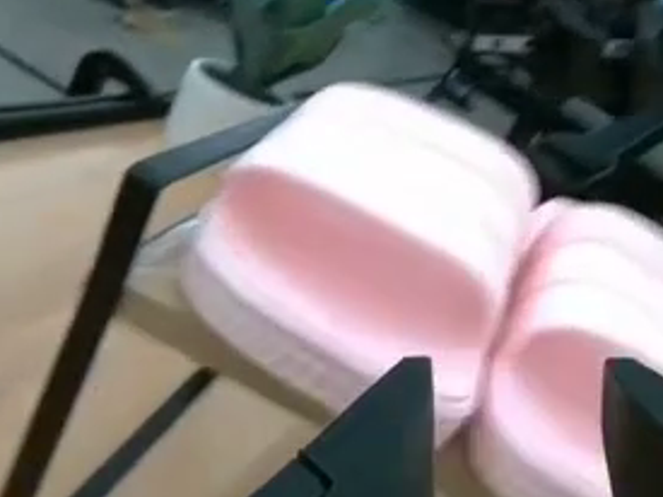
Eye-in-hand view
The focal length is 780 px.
Question: How far off is the pink slide at (x=362, y=220) from whoever took this picture?
1) 23.2cm 2) 2.5cm 3) 11.0cm 4) 5.2cm
Answer: 1

Question: From this photo, how wide is the pink slide at (x=362, y=220)?
1) 9.3cm 2) 5.9cm
Answer: 1

